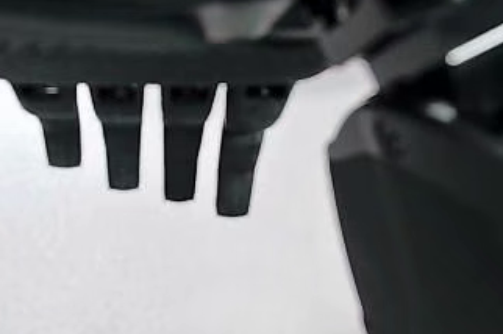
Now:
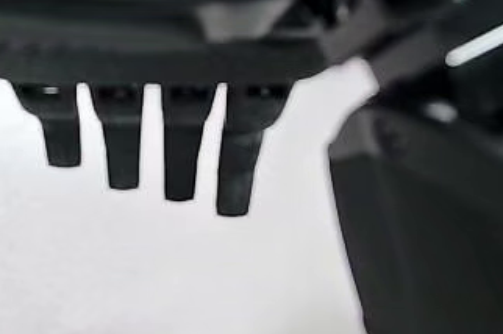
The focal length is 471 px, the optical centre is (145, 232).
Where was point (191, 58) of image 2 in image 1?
on the gripper
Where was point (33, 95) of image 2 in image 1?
on the gripper
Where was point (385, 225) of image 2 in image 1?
on the gripper
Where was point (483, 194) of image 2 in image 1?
on the gripper
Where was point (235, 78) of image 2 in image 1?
on the gripper
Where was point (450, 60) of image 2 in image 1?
on the gripper
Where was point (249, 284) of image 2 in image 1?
[302, 297]
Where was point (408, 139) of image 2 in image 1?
on the gripper
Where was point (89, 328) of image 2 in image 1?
out of view
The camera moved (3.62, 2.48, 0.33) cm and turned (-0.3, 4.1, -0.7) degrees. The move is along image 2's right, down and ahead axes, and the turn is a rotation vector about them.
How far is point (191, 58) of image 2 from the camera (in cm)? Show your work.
Match in image 1: it moves with the camera, so can't triangulate
Depth by eye ≈ 7.6 cm
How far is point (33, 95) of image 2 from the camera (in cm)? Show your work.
Match in image 1: it moves with the camera, so can't triangulate
Depth by eye ≈ 11.4 cm
